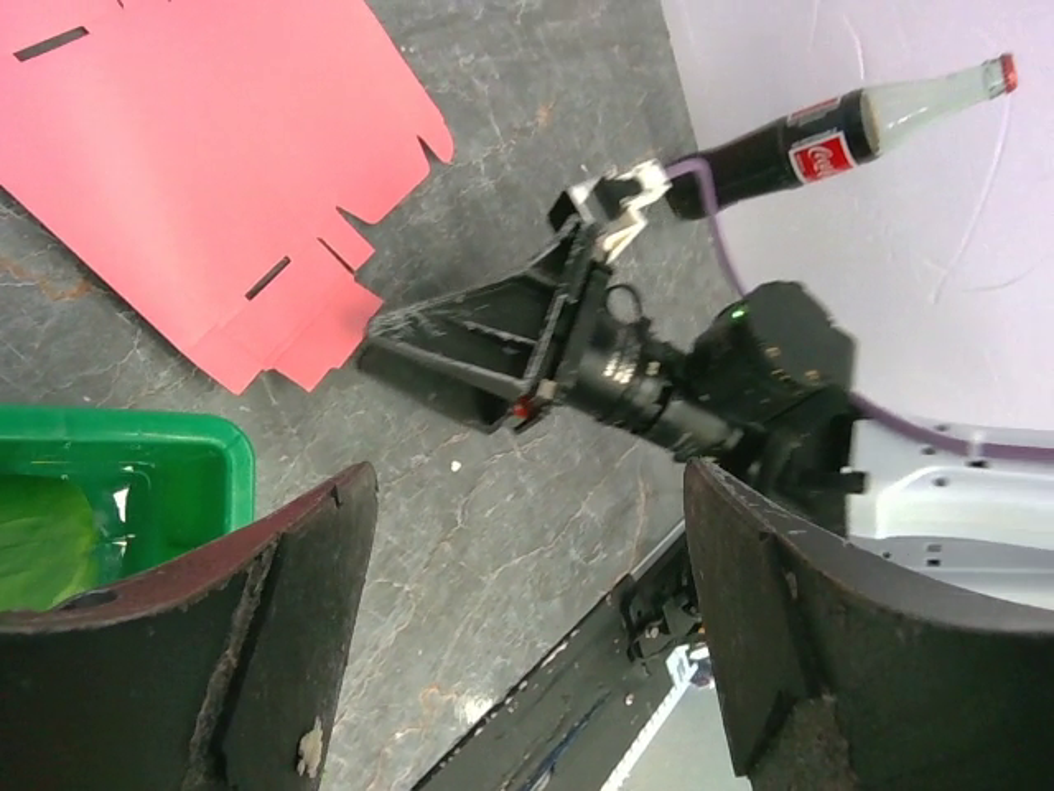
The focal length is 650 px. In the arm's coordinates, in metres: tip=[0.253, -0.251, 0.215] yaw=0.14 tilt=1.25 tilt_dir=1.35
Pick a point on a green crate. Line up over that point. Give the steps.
Green crate: pixel (181, 470)
Where the gripper would land: (201, 513)
Gap right in the picture ≈ -0.020 m
Gap up in the picture ≈ 0.015 m
Picture right, in the arm's axes = (cos(yaw), sin(yaw)) = (cos(0.14), sin(0.14)) = (0.990, 0.140)
Picture up, in the arm's axes = (-sin(yaw), cos(yaw)) = (-0.140, 0.990)
Move = gap right * picture right + gap up * picture up = -0.020 * (0.990, 0.140) + 0.015 * (-0.140, 0.990) = (-0.022, 0.012) m
Target = tip + move = (0.253, -0.251) + (-0.022, 0.012) = (0.231, -0.239) m
Length of the move = sqrt((-0.022)^2 + 0.012^2) = 0.025 m
Lined up before moving (within 0.02 m)? 0.025 >= 0.02, so no
